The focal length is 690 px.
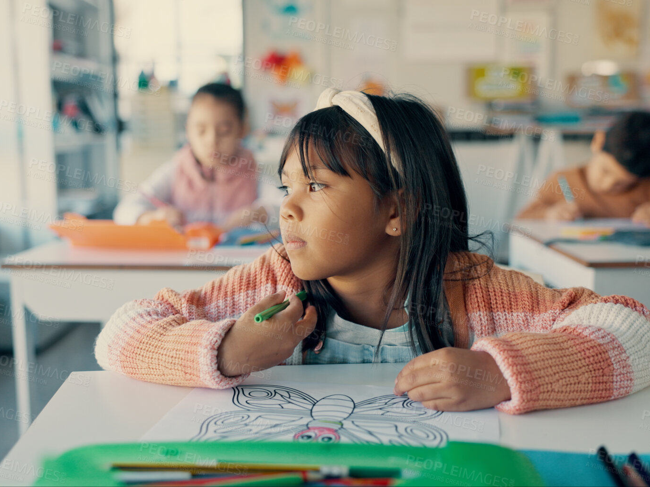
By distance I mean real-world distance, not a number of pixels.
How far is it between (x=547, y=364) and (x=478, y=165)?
251 cm

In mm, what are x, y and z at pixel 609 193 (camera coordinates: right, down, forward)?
(1090, -191, 2695)

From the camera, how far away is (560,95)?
5703 mm

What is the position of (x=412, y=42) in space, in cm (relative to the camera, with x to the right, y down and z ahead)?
(72, -166, 570)

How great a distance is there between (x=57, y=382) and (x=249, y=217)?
94 cm

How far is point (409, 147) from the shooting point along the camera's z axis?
1002 mm

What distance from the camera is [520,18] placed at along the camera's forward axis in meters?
5.63

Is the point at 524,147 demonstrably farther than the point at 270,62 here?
No

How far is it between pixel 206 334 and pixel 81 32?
4.33m

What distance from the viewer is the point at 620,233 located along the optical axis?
2069 millimetres

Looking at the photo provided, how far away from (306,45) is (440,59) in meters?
1.11

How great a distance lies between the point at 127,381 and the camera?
3.03ft

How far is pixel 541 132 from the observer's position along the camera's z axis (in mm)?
4661

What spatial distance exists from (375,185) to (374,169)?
23 millimetres

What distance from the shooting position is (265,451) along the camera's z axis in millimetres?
688

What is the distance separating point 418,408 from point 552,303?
336 millimetres

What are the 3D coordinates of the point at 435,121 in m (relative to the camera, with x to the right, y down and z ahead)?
(0.17, -0.19, 1.05)

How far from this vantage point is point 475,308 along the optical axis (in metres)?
1.07

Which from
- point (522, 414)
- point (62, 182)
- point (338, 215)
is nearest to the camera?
point (522, 414)

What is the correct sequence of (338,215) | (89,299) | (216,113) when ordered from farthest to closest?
(216,113) → (89,299) → (338,215)

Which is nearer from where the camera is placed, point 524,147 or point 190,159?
point 190,159

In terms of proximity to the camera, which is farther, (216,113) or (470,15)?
(470,15)

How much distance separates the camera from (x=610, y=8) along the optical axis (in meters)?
5.59
